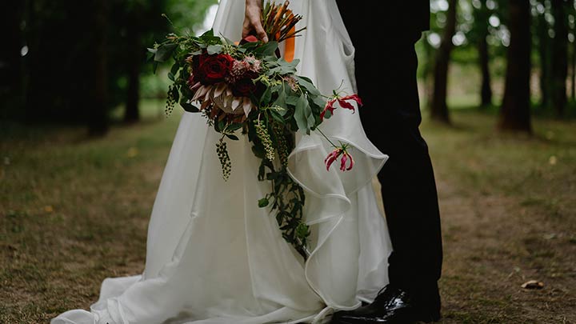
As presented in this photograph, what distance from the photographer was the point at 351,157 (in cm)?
207

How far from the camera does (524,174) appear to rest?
562cm

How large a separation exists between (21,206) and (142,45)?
32.3 ft

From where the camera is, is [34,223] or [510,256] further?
[34,223]

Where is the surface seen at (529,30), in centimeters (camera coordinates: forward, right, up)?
(820, 352, 192)

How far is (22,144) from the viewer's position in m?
8.06

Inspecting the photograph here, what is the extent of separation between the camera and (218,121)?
203cm

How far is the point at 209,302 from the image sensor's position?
7.55 ft

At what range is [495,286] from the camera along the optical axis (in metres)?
2.77

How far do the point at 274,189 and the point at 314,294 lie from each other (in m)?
0.45

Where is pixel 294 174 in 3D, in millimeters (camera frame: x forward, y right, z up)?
(2129, 23, -48)

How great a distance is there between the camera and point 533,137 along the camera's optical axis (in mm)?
8031

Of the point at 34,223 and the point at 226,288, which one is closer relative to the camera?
the point at 226,288

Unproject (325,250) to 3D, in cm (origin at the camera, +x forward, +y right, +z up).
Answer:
(213, 14, -34)

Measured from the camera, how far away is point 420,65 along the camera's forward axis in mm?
24375

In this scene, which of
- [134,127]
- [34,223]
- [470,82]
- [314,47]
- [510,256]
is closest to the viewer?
[314,47]

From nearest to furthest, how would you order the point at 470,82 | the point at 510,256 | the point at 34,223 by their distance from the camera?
the point at 510,256 → the point at 34,223 → the point at 470,82

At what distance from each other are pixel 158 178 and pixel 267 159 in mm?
3910

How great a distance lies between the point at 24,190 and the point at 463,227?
3679mm

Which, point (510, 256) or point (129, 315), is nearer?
point (129, 315)

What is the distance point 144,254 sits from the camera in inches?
131

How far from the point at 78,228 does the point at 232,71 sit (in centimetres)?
240

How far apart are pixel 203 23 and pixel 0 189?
523 inches
